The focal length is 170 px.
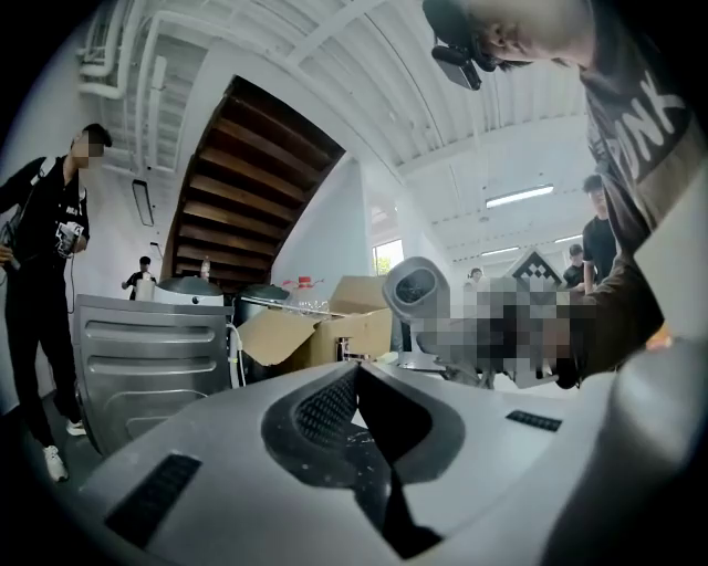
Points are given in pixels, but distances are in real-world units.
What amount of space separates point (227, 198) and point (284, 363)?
1.69 meters

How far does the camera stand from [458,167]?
1.91 meters

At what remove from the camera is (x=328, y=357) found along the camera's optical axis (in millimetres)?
649

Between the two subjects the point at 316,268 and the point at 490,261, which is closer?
the point at 316,268

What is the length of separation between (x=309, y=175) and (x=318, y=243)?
31.28 inches

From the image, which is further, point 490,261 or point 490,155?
point 490,261

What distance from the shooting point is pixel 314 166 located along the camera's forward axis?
5.522 feet

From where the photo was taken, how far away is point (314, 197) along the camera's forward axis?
204.1 cm

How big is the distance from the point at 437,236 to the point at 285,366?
14.715ft

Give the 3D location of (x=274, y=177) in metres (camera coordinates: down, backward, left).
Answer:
(-1.145, -1.545, 0.885)

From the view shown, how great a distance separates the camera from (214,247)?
1.75m

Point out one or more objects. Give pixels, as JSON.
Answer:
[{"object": "standing person", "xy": [43, 255]}, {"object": "metal appliance", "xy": [151, 353]}]

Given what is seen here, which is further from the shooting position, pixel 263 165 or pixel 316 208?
pixel 316 208

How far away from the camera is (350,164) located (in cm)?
173.0

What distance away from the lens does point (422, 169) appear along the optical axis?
1854 mm

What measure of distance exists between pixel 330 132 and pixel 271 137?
58.2cm

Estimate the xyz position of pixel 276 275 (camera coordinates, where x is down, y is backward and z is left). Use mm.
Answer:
(-95, -2433, 1235)

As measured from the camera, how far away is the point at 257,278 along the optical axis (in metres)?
2.45
